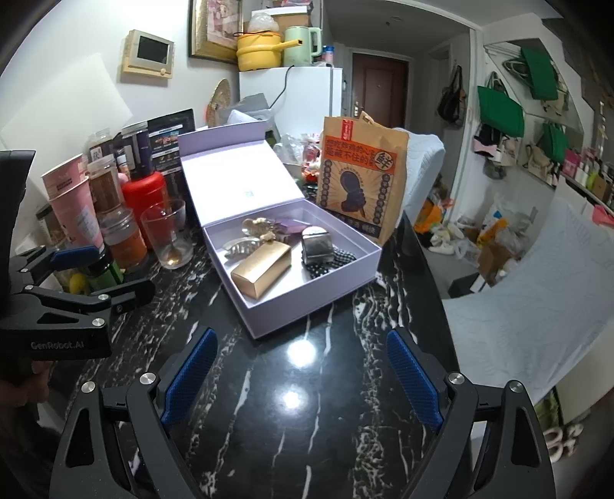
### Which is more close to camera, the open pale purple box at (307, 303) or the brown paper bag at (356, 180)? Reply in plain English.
The open pale purple box is closer.

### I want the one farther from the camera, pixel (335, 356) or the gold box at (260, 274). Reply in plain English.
The gold box at (260, 274) lies farther out.

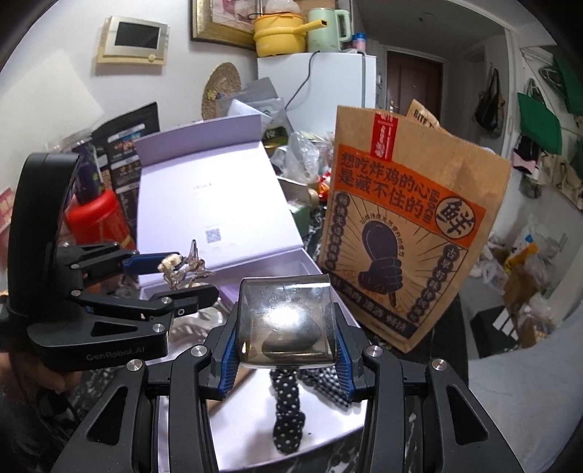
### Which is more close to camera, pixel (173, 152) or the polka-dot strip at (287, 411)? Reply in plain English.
The polka-dot strip at (287, 411) is closer.

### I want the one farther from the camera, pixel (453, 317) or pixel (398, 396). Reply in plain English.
Pixel (453, 317) lies farther out.

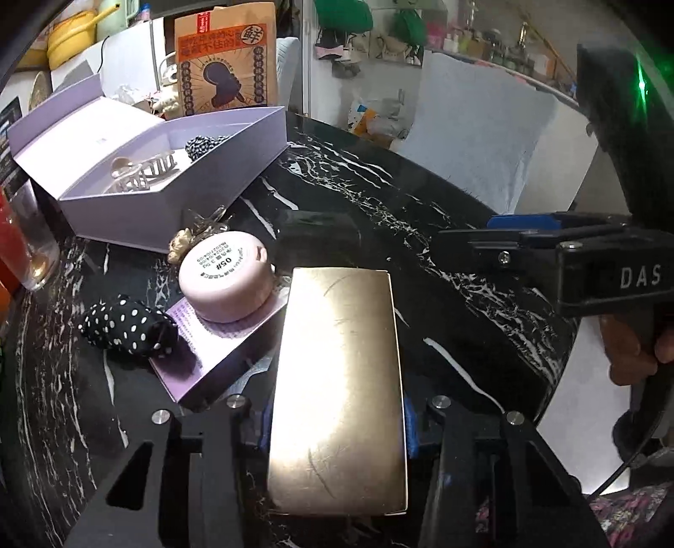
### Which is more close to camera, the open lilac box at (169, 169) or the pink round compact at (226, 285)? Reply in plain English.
The pink round compact is closer.

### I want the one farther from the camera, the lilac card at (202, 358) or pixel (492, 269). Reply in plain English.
The lilac card at (202, 358) lies farther out.

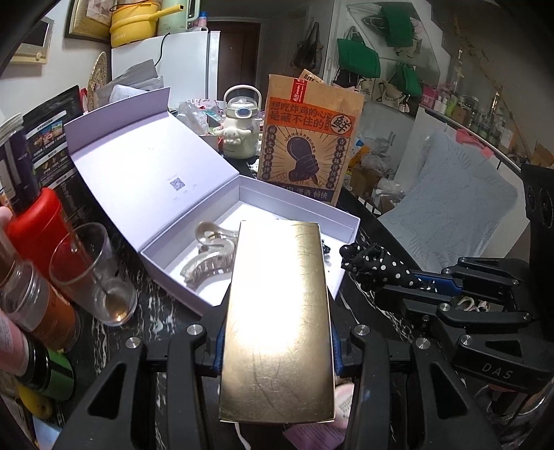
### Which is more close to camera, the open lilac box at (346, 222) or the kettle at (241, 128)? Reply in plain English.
The open lilac box is closer.

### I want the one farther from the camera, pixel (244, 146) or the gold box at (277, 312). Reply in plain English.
Pixel (244, 146) lies farther out.

